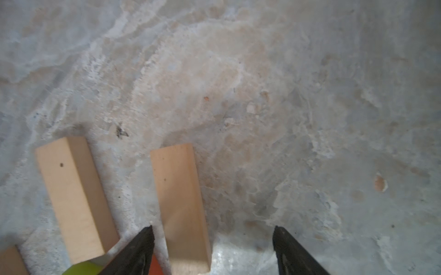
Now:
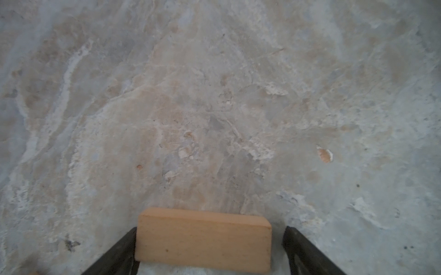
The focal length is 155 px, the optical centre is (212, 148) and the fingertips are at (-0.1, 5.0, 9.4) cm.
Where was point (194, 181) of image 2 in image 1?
[249, 139]
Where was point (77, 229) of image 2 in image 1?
[130, 122]
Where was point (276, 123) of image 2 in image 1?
[352, 129]
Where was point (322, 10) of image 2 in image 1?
out of view
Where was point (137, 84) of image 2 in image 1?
[241, 17]
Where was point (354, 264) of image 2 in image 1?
out of view
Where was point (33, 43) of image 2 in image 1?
out of view
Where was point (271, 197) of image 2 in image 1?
[309, 191]
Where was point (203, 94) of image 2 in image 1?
[299, 63]
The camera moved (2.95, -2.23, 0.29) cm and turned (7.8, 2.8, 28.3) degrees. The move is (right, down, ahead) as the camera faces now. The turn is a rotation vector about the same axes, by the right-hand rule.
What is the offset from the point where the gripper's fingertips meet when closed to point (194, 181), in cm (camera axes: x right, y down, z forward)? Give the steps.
Same point in image 1: (249, 139)
Lens distortion: small
Corrected for the turn = (249, 139) rotated by (-7.8, -2.8, -28.3) degrees = (238, 145)
Shift in x = 238 - 194 = 44 px
Pixels from centre = 238 - 212 = 26 px
Depth = (focal length * move right - pixels from centre * move ahead) / shift = (155 * 2.95 - 26 * 0.29) / 44 = (457.25 - 7.54) / 44 = 449.71 / 44 = 10.2 cm
Right of the camera = (x - centre x) * depth / focal length = (194 - 212) * 10.2 / 155 = -1.2 cm
Down from the camera = (y - centre y) * depth / focal length = (181 - 148) * 10.2 / 155 = 2.2 cm
Offset = (right, down, depth) - fingertips = (-1.2, 2.2, 10.2) - (-0.1, 5.0, 9.4) = (-1.1, -2.8, 0.8) cm
Between the fingers? no
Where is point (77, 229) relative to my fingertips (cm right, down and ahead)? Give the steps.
Same point in image 1: (130, 122)
Lens distortion: small
Corrected for the turn = (130, 122) rotated by (-7.8, -2.8, -28.3) degrees = (122, 187)
Shift in x = 122 - 77 = 45 px
Pixels from centre = 122 - 212 = -90 px
Depth = (focal length * move right - pixels from centre * move ahead) / shift = (155 * 2.95 - (-90) * 0.29) / 45 = (457.25 - (-26.1)) / 45 = 483.35 / 45 = 10.7 cm
Right of the camera: about -9.4 cm
Down from the camera: about 5.2 cm
Offset = (right, down, depth) - fingertips = (-9.4, 5.2, 10.7) - (-0.1, 5.0, 9.4) = (-9.3, 0.2, 1.3) cm
Between the fingers? no
